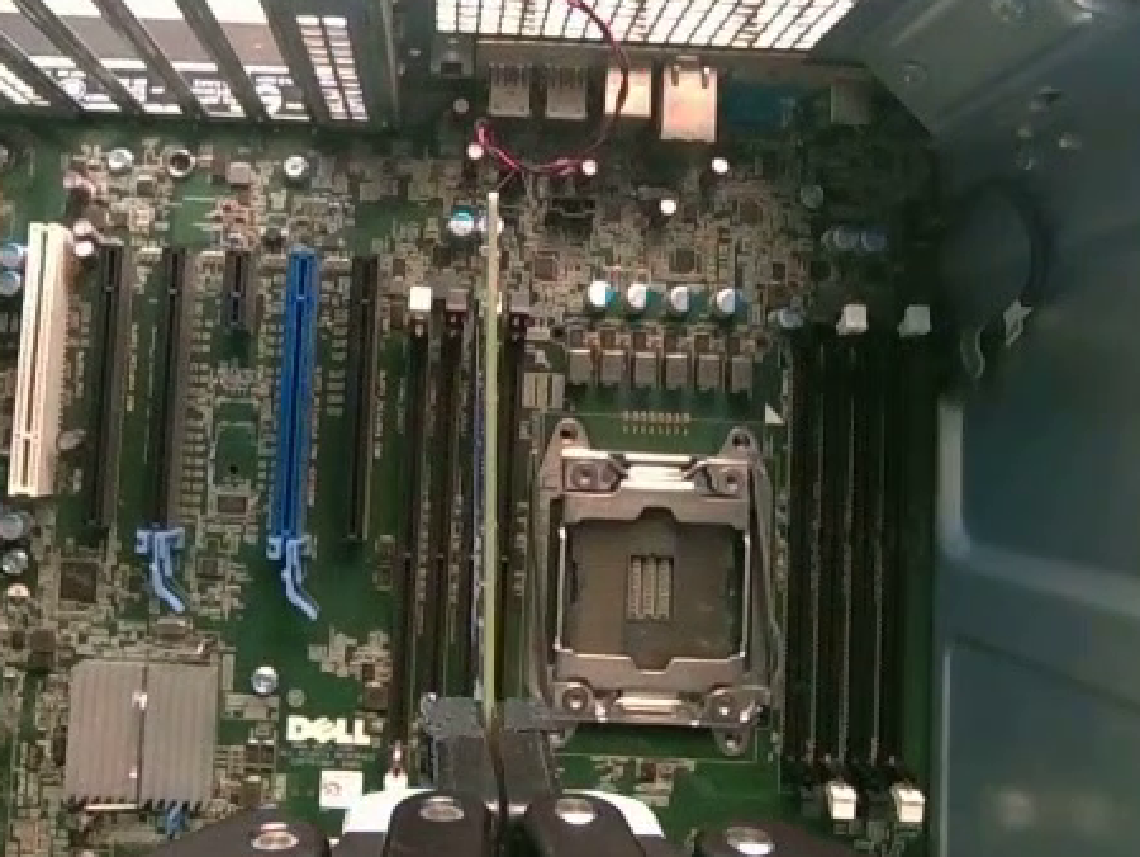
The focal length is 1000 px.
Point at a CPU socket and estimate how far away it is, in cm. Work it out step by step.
Pixel: (654, 586)
Endpoints: (648, 723), (664, 455)
Apparent span = sqrt((664 - 648)^2 + (723 - 455)^2) = 268 px
True span: about 8.4 cm
Distance = focal length * true span / apparent span = 1000 * 8.4 / 268 = 31.3 cm
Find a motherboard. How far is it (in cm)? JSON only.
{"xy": [231, 427], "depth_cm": 32.4}
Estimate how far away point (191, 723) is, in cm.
31.0
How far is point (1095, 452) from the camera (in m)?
0.250
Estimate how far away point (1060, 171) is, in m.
0.266
